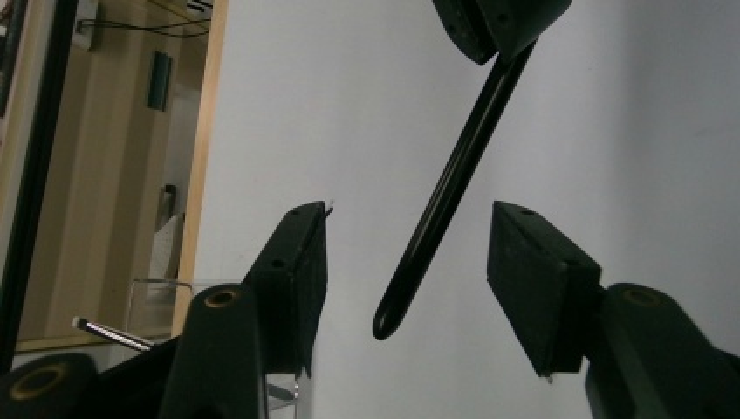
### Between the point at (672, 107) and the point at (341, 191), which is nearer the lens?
The point at (672, 107).

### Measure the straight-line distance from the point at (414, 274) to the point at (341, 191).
Approximately 7.2 inches.

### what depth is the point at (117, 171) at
Approximately 49.1 inches.

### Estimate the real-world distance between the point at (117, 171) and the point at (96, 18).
Approximately 19.4 inches.

